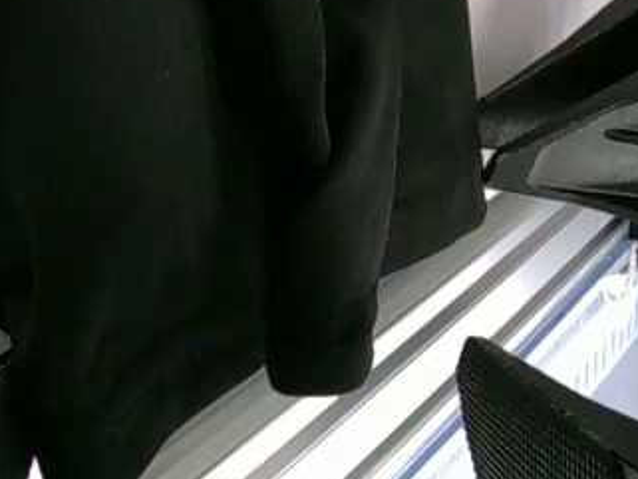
Q1. Say the depth of point <581, 199>. Measure in inches.
A1. 9.9 inches

Q2. At what distance from the camera does point <187, 309> appear? Measure in inches.
A2. 6.0 inches

Q3. Please report the distance between the lens and point <317, 187>. Measure in inches.
A3. 6.1 inches

